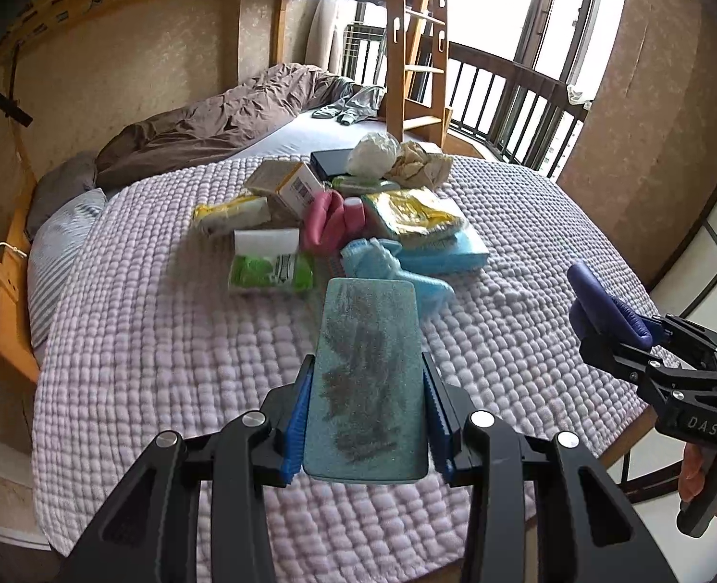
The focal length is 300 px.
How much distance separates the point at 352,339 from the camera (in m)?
0.098

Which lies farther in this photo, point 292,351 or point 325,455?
point 292,351

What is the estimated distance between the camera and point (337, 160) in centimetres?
28.8

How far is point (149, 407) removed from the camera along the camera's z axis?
0.413ft

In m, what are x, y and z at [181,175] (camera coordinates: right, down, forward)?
(-0.199, -0.130, 0.271)

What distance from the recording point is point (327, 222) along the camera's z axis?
19.3cm

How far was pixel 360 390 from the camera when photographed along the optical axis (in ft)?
0.284

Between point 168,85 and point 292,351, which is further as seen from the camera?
point 168,85

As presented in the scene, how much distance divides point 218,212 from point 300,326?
0.097m

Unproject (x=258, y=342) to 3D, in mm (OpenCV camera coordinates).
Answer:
(-58, 29, 163)

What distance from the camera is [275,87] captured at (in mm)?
1459

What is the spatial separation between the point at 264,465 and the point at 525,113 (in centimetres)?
193.1

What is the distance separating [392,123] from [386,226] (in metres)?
1.074

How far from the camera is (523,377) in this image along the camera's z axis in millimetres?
165

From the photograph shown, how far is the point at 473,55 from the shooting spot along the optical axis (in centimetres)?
138.2

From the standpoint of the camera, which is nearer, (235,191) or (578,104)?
(235,191)

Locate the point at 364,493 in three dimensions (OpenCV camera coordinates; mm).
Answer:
(2, 96, 118)

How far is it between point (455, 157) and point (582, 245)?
8.01 inches

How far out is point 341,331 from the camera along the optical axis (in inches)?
3.95

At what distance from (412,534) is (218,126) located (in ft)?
5.193

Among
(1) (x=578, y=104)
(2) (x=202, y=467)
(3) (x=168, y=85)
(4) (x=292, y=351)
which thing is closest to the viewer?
(2) (x=202, y=467)

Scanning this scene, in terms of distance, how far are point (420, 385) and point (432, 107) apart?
1.520 m

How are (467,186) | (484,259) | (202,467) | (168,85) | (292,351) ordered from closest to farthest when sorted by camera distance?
1. (202,467)
2. (292,351)
3. (484,259)
4. (467,186)
5. (168,85)
